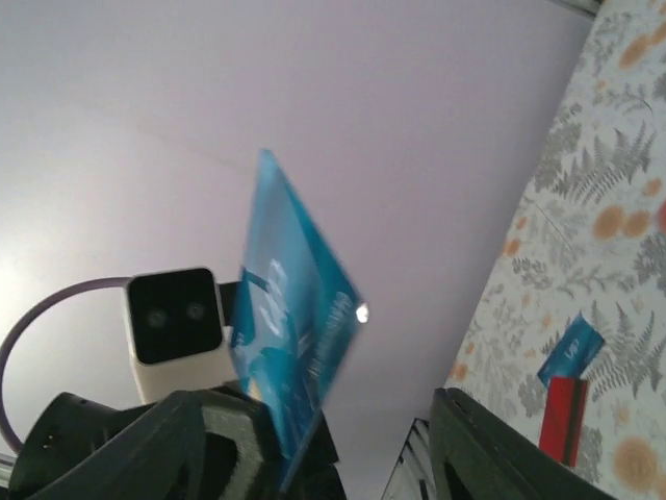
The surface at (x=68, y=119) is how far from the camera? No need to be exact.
The depth is 64 centimetres.
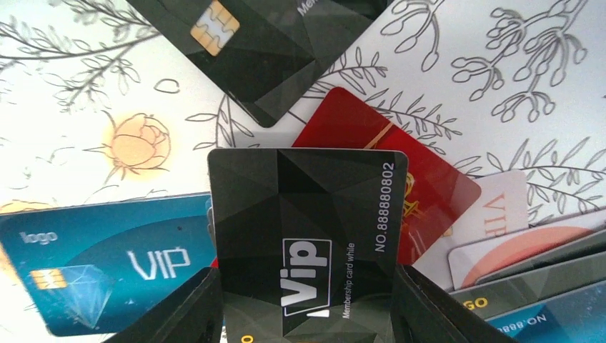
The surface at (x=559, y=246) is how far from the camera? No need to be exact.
The depth is 10 centimetres.
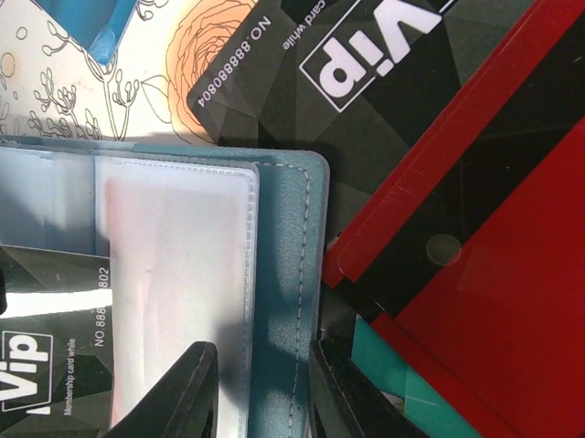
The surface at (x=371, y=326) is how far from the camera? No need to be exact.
The depth is 9 centimetres.
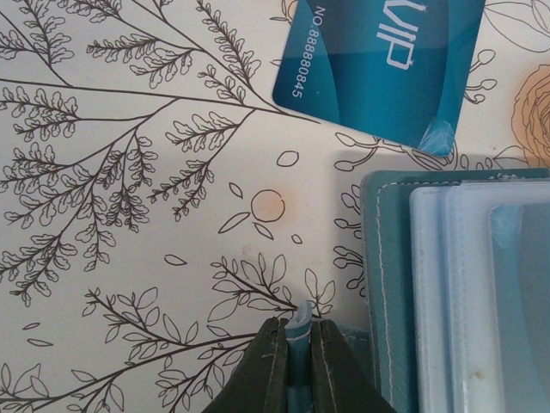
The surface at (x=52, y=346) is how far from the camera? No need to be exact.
The depth is 9 centimetres.
